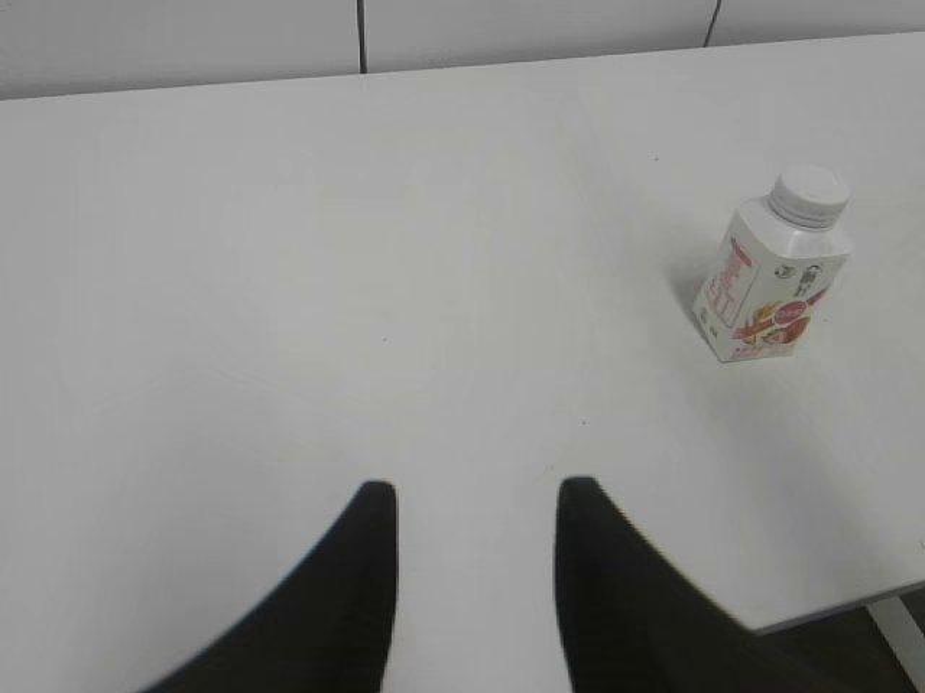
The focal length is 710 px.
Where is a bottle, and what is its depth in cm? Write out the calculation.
Pixel: (768, 282)
Opposite edges: (722, 361), (827, 169)
Apparent size = sqrt((827 - 722)**2 + (361 - 169)**2) = 219 px
True size ~ 10.9 cm
Distance = focal length * true size / apparent size = 710 * 10.9 / 219 = 35.3 cm
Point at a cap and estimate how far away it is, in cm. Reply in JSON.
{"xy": [807, 197], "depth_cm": 32.1}
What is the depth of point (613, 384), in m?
0.374
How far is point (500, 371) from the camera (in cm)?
37.8
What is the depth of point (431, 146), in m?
0.521
